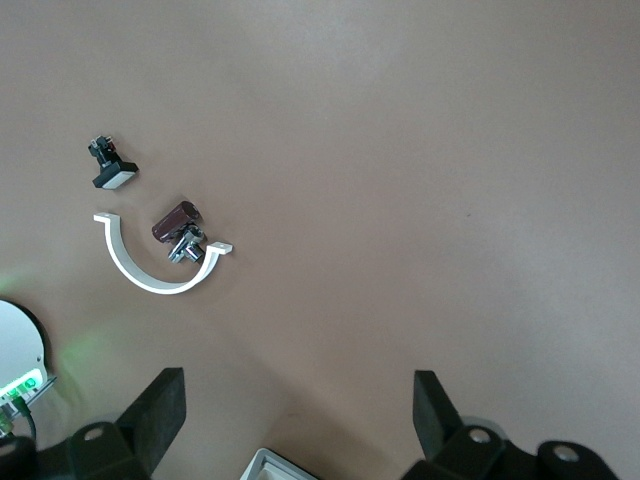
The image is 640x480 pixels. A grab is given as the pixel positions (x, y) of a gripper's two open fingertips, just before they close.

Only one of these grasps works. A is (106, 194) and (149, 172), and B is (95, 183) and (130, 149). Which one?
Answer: B

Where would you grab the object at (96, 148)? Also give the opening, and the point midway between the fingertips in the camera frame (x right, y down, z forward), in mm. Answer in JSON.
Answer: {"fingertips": [[93, 137], [129, 184]], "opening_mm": 77, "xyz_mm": [-285, -112, 518]}

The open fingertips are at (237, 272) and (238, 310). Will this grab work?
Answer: No

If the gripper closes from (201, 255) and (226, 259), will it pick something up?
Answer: Yes

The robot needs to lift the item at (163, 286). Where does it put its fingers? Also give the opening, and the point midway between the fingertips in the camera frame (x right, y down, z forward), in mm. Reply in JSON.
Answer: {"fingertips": [[162, 267], [165, 303]], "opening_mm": 56, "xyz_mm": [-229, 59, 556]}

